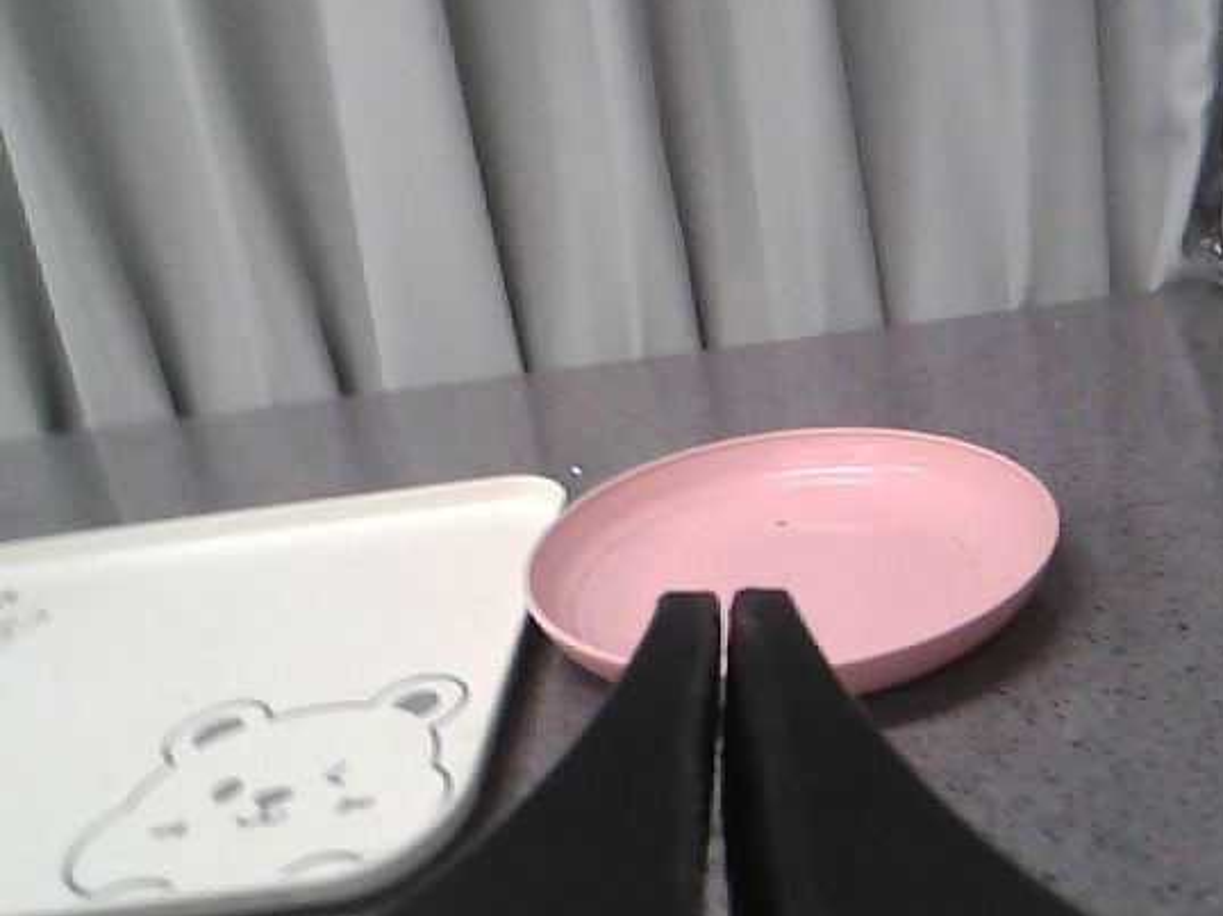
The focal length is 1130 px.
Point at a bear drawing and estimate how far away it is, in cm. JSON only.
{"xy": [264, 796], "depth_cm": 35.0}
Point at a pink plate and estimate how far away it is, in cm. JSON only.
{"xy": [905, 539], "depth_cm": 45.4}
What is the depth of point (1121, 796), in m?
0.305
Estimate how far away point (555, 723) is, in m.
0.370
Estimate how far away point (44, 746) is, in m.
0.396
